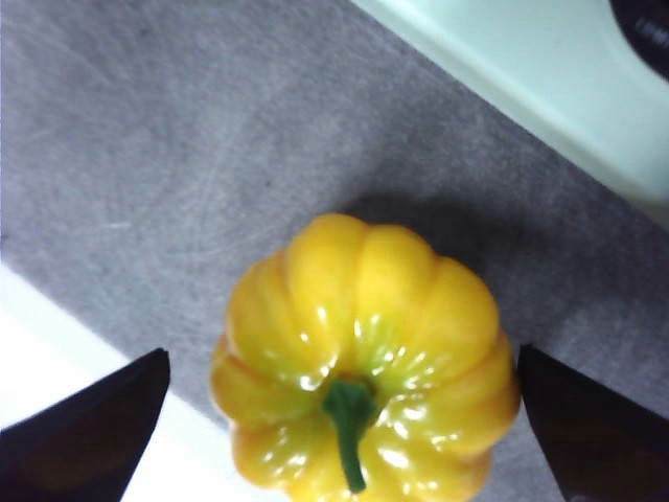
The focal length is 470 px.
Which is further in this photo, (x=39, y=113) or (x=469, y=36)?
(x=39, y=113)

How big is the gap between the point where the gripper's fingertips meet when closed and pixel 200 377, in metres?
0.080

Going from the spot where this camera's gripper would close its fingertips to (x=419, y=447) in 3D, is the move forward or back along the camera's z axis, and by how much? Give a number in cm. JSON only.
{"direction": "back", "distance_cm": 1.9}

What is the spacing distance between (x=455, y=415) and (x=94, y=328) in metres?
0.145

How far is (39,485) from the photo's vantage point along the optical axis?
0.256 feet

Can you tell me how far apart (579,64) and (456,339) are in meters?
0.059

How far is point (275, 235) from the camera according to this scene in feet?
0.532

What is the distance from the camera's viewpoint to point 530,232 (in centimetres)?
14.7

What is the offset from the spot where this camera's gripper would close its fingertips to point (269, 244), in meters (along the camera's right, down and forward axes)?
(-0.027, -0.031, 0.040)

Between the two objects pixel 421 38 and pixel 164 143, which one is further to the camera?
pixel 164 143

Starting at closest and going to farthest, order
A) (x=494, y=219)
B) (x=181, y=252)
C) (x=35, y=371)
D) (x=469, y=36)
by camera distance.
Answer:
(x=469, y=36) < (x=494, y=219) < (x=181, y=252) < (x=35, y=371)

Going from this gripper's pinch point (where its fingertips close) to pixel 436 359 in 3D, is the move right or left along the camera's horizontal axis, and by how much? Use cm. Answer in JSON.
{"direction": "right", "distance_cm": 1.9}

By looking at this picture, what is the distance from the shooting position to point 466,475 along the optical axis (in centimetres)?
10.5

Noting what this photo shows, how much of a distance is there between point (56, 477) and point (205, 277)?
9.3 centimetres

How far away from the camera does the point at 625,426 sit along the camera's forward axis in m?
0.082

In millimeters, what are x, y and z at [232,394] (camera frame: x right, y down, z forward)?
(-25, 34, 109)

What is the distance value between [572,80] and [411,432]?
0.079 m

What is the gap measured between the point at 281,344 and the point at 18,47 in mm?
151

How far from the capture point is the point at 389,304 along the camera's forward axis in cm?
10.2

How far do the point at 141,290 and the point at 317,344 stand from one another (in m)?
0.100

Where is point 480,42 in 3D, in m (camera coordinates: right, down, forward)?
(0.027, -0.041, 0.093)

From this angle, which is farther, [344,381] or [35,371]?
[35,371]

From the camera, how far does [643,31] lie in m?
0.085

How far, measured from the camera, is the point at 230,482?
18.5 cm

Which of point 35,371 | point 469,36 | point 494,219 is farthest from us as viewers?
point 35,371

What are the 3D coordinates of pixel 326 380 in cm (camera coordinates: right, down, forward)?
(-0.4, 2.9, 10.5)

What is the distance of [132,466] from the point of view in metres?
0.107
